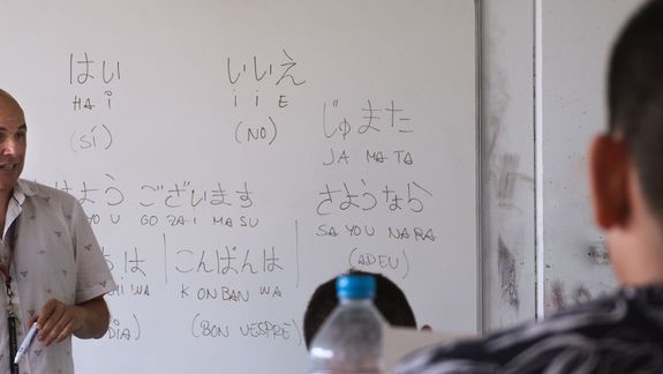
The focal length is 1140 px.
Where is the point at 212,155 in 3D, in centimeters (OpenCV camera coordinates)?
(-40, -11, 379)

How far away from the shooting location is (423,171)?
381cm

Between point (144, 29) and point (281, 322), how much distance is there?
1.08 metres

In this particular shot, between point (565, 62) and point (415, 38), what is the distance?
1.63 feet

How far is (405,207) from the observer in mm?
3797

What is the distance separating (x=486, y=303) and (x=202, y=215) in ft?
3.22

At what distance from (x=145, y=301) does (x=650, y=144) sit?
3119 millimetres

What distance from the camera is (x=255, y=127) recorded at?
3.80 m

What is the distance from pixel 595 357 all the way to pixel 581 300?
2.99 m

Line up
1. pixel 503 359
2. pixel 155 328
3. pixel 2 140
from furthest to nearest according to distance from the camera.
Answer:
pixel 155 328
pixel 2 140
pixel 503 359

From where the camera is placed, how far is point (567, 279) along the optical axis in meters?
3.74

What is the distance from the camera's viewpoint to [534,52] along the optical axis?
384cm

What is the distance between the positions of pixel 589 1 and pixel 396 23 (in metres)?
0.64

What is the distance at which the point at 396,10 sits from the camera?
12.6 ft

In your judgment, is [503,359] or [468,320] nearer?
[503,359]

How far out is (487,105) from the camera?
383 cm

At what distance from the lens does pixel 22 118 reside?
2.93 m

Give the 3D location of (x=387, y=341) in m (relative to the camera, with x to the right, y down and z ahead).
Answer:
(0.05, 0.14, 1.08)

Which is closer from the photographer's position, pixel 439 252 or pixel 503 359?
pixel 503 359

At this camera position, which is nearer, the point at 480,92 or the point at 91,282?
the point at 91,282

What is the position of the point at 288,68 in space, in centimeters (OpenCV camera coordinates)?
(-14, -39, 381)

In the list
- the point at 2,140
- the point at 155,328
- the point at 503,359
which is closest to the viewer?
the point at 503,359

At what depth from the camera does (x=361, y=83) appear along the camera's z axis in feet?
12.5
